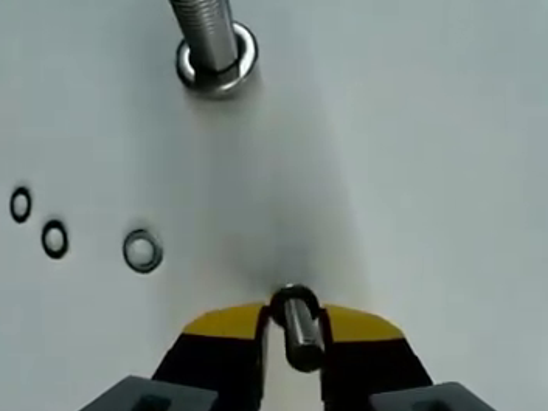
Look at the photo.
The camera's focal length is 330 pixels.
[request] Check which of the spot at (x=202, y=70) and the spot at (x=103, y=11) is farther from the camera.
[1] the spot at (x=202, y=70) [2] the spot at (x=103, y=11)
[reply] 2
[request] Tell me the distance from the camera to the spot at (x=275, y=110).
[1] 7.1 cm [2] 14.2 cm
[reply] 2
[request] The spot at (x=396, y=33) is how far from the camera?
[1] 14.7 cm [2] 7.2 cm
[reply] 1
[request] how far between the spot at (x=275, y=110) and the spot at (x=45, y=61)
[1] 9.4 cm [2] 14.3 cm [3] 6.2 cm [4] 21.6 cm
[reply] 2
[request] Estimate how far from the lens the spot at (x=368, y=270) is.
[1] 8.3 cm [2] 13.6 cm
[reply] 2
